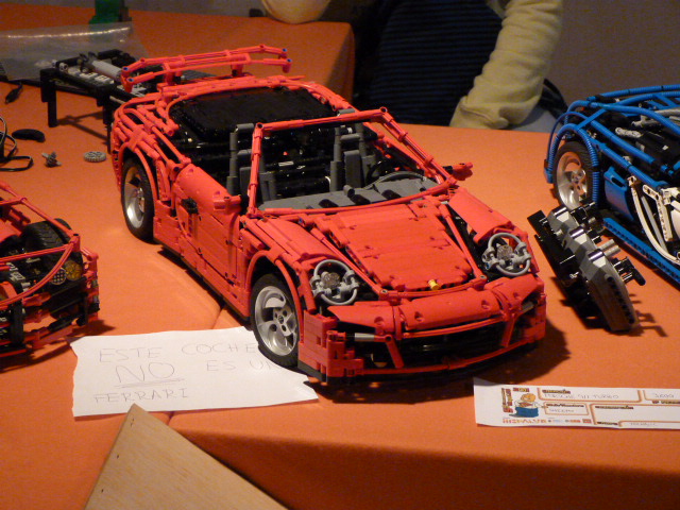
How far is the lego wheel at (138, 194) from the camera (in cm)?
191.3
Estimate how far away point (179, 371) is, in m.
1.627
